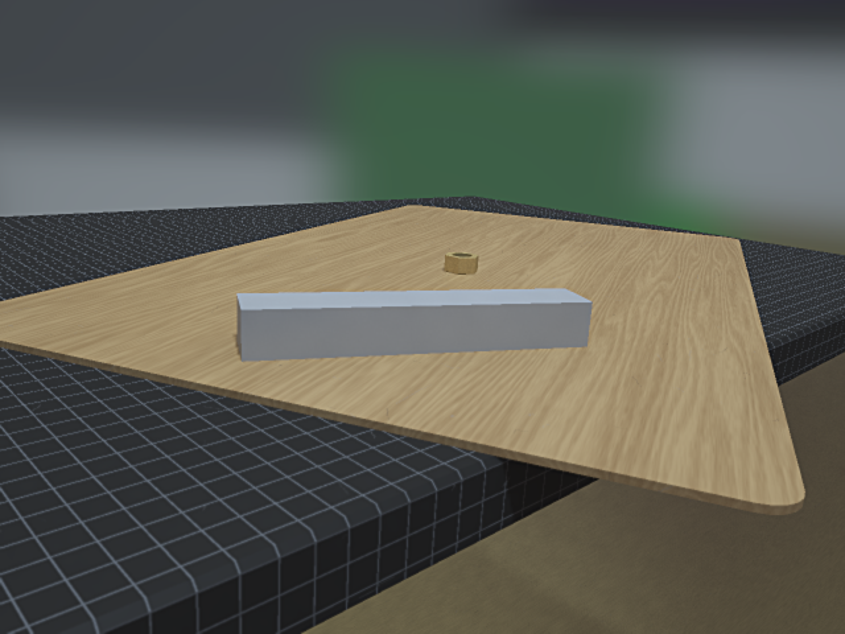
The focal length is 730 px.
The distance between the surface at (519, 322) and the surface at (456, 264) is 14.7 centimetres.
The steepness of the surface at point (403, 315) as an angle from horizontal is 90°.
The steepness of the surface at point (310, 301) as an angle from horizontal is 1°.
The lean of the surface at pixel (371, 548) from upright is 0°.
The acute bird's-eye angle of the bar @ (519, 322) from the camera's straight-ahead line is 72°.
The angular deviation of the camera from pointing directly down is 75°.
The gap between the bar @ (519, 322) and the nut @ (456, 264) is 11.9 centimetres.
